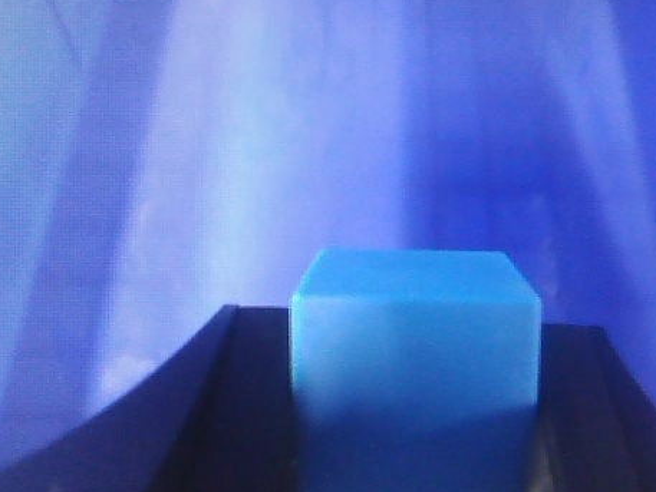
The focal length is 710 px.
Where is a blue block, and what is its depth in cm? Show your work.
Pixel: (415, 342)
Opposite edges: (293, 385), (536, 389)
Size in the image = √((536 - 293)² + (389 - 385)²) = 243 px
True size ≈ 3.3 cm
Distance = focal length × true size / size in the image = 710 × 3.3 / 243 = 9.6 cm
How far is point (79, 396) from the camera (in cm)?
30.2
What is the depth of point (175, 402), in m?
0.085
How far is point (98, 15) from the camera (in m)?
0.387
